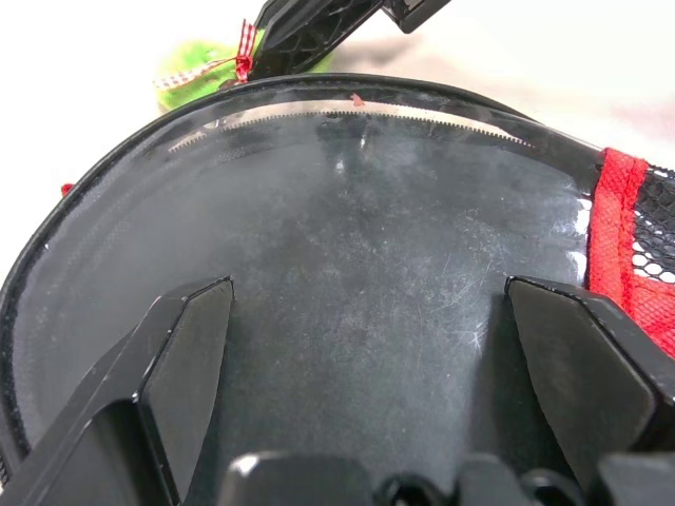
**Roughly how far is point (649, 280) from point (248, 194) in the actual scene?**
About 0.116 m.

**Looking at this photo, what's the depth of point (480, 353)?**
About 0.100 m.

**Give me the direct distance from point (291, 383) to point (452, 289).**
About 0.048 m.

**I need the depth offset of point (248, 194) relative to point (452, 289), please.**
About 0.024 m.

